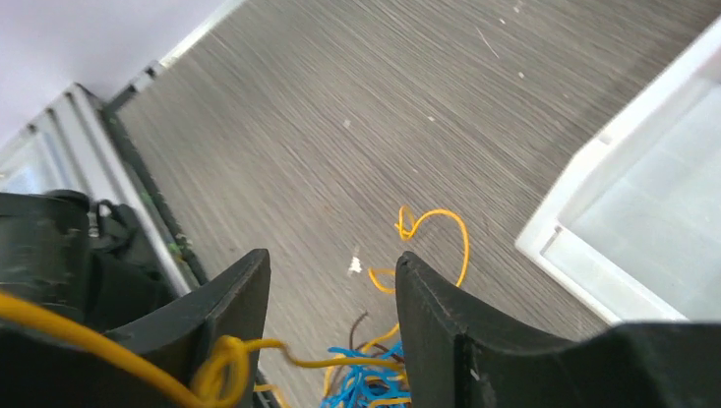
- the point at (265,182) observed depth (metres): 0.357
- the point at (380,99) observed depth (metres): 0.355
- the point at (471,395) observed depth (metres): 0.065
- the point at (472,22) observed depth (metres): 0.358
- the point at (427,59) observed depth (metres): 0.357
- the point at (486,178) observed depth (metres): 0.303
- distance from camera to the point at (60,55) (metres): 0.464
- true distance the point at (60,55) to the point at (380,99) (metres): 0.383
